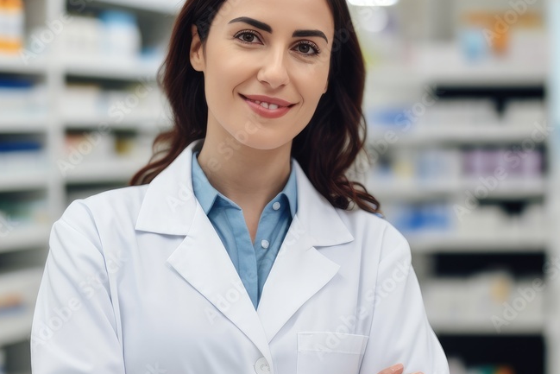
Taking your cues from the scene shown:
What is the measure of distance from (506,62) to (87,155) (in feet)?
9.23

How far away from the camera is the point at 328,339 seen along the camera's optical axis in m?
1.66

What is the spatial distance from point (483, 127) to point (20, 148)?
298 cm

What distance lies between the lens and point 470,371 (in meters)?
5.36

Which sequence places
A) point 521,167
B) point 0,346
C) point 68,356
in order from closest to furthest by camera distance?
point 68,356, point 0,346, point 521,167

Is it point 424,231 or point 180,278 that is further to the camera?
point 424,231

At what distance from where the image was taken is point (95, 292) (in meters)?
1.60

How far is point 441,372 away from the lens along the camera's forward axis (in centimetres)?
175

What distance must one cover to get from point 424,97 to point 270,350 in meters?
4.02

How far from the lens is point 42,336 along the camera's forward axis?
1567mm

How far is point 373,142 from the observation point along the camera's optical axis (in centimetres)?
548

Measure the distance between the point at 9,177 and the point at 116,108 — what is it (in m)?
0.89

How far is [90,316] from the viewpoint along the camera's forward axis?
1.58 meters

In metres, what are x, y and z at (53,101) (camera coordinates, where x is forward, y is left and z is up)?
(4.04, 1.16, 0.44)

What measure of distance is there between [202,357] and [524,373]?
172 inches

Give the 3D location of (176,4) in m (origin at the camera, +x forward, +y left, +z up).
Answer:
(4.82, 0.64, 1.12)

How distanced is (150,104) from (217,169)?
10.4ft

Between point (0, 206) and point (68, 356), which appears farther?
point (0, 206)

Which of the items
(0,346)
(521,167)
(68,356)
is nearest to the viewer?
(68,356)

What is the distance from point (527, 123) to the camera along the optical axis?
204 inches

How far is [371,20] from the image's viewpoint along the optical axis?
7.25 metres

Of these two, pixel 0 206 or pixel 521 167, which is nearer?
pixel 0 206

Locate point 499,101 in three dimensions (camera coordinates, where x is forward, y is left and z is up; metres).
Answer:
(5.47, -1.54, 0.60)
